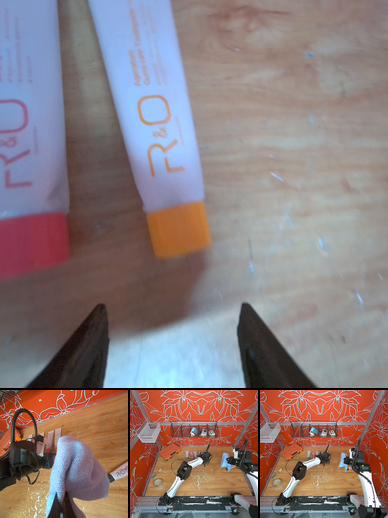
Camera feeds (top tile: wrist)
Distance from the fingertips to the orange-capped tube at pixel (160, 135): 74mm.
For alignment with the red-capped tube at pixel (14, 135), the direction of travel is left.
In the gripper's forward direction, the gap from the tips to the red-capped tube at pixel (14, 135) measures 22mm.
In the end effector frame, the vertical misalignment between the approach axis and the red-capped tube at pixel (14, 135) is 68mm up.
